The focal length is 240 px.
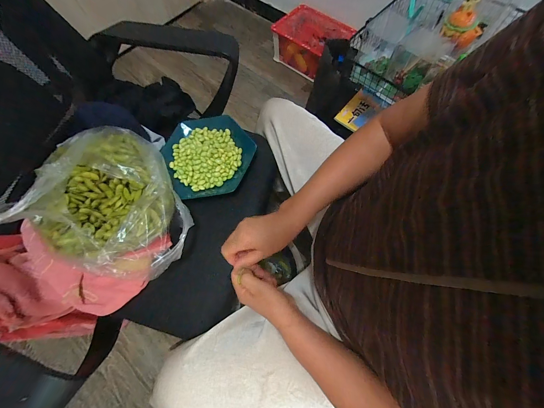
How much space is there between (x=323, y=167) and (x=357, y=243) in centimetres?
14.4

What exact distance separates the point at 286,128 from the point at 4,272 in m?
0.551

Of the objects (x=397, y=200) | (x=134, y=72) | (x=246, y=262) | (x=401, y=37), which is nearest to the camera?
(x=397, y=200)

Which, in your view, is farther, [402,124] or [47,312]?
[47,312]

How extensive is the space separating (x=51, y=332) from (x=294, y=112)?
75.3cm

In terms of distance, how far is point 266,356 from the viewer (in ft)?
1.182

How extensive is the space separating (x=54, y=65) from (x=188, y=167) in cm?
30.6

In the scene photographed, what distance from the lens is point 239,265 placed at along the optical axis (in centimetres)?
39.1

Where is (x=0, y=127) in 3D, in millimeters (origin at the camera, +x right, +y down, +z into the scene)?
(-572, -161, 498)

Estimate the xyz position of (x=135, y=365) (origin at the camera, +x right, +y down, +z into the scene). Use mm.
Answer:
(-438, 516, 755)

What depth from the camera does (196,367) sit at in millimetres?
346

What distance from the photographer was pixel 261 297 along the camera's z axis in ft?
1.210

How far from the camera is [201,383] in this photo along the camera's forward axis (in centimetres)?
33.7

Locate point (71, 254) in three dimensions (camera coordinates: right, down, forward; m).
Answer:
(-0.337, 0.085, 0.397)

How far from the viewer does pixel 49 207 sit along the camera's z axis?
37.4 centimetres

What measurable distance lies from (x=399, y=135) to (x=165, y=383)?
18.98 inches

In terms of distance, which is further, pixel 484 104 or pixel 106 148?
pixel 106 148

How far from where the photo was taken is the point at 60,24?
409mm

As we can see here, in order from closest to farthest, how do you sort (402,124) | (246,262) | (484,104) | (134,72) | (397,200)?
(484,104), (397,200), (402,124), (246,262), (134,72)

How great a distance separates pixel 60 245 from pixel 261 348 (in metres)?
0.379

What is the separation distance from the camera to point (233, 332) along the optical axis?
0.399m

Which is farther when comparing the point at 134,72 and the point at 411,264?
the point at 134,72

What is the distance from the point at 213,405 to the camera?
0.334 m
